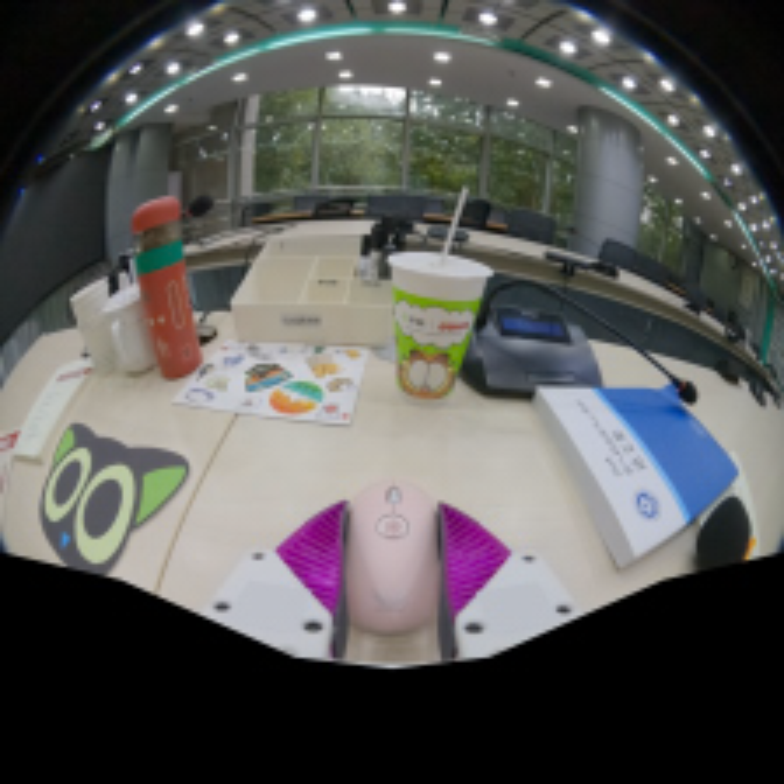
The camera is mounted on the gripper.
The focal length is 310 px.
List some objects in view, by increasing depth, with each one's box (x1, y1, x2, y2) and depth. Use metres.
- red bottle: [133, 196, 203, 378], 0.224 m
- green paper cup: [388, 252, 494, 399], 0.230 m
- sticker sheet: [175, 343, 368, 424], 0.321 m
- beige storage box: [231, 234, 392, 346], 0.407 m

